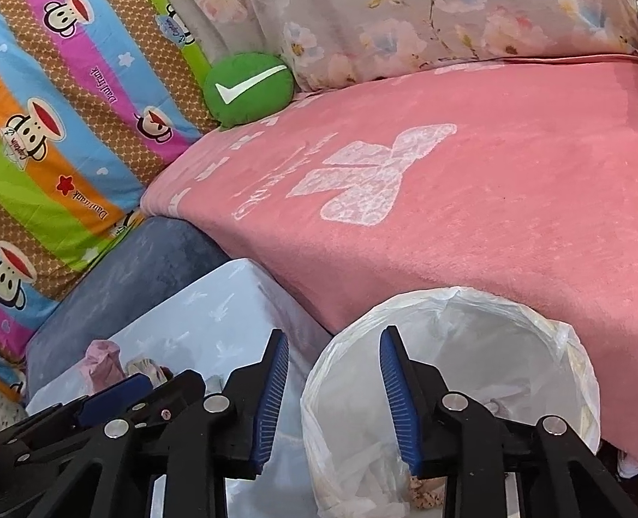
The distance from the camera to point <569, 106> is 40.0 cm.
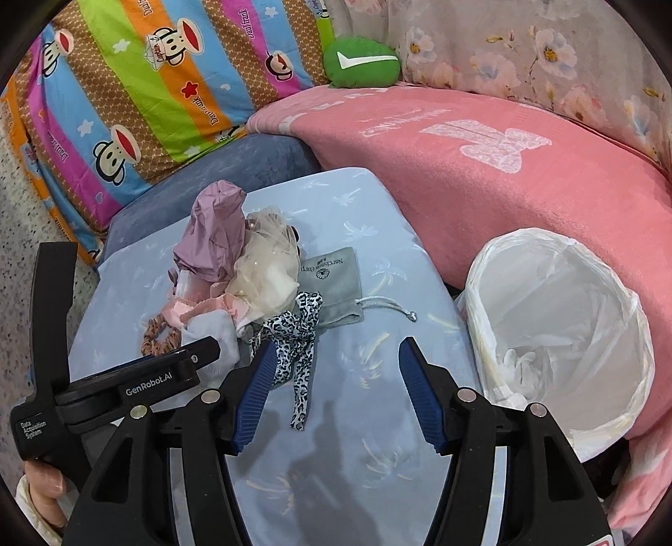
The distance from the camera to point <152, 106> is 57.3 cm.
